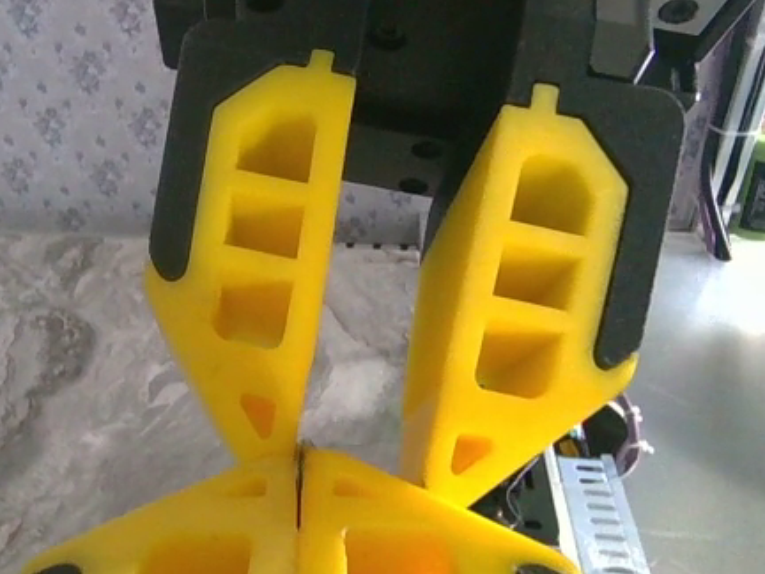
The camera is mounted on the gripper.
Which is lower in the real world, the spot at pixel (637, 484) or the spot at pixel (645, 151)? The spot at pixel (637, 484).
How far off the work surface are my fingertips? 0.321m.
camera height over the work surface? 0.400m.
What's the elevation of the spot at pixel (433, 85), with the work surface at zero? 0.354m.
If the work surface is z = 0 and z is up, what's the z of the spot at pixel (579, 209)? 0.348m.
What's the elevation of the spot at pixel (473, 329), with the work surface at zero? 0.337m.
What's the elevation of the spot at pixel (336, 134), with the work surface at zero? 0.359m.
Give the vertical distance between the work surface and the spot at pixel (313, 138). 0.358m.
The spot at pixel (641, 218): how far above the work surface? 0.348m.
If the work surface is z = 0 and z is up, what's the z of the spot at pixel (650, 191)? 0.351m.
